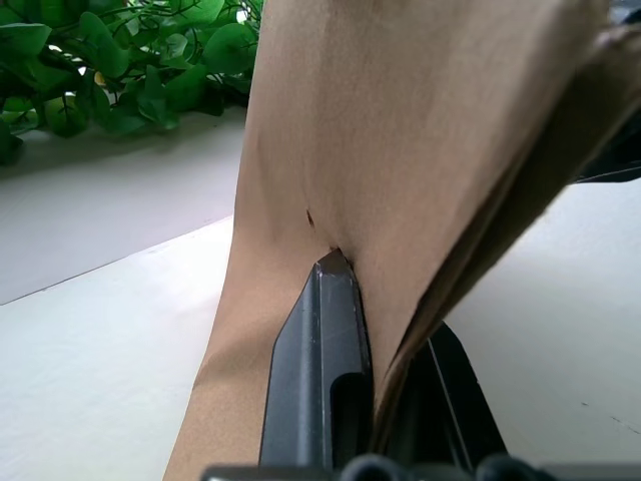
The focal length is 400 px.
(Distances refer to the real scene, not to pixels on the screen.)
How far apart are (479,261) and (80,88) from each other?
1.107ft

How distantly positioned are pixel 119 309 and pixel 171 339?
3.4 centimetres

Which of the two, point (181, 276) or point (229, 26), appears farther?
point (229, 26)

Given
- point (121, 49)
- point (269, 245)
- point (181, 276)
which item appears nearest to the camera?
point (269, 245)

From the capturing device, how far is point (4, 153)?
0.961 ft

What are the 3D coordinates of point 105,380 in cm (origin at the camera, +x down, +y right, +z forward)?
(5.1, -8.1, 14.8)

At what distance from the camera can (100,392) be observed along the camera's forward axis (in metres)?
0.143

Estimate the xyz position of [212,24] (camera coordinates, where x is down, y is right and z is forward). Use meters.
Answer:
(-0.182, -0.091, 0.327)

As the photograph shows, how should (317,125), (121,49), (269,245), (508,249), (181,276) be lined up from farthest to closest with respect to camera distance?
(121,49) → (181,276) → (269,245) → (317,125) → (508,249)

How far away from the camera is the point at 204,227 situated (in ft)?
0.759

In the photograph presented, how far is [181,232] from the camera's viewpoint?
22.6 centimetres

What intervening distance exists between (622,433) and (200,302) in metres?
0.179

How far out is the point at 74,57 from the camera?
10.84 inches

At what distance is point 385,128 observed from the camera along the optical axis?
0.228ft

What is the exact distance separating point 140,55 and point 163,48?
0.83 inches

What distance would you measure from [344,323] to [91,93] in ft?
1.067

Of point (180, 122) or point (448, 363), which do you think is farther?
point (180, 122)

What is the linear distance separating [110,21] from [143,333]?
0.233 m

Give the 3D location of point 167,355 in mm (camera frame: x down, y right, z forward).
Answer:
(44, -61, 156)

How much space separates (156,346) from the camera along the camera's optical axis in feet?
0.528

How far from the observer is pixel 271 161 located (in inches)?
5.00

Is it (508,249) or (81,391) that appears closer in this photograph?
(508,249)

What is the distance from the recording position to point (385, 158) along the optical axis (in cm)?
7.0
